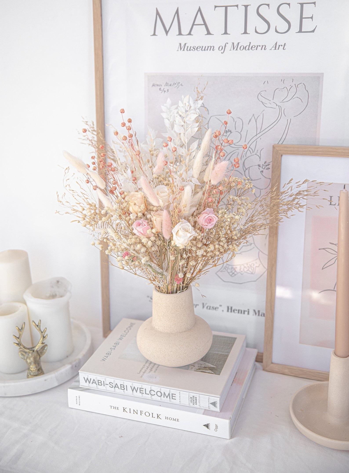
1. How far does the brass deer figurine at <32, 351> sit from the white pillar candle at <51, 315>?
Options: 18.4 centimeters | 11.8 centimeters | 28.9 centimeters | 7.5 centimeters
7.5 centimeters
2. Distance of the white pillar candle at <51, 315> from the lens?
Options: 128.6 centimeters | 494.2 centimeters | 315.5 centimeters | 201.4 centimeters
128.6 centimeters
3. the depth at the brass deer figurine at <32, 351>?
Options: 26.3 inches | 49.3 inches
49.3 inches
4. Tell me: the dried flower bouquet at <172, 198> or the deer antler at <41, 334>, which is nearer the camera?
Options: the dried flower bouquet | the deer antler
the dried flower bouquet
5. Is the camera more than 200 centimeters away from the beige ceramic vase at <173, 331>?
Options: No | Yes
No
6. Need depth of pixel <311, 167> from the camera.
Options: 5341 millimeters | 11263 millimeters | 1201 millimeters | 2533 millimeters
1201 millimeters
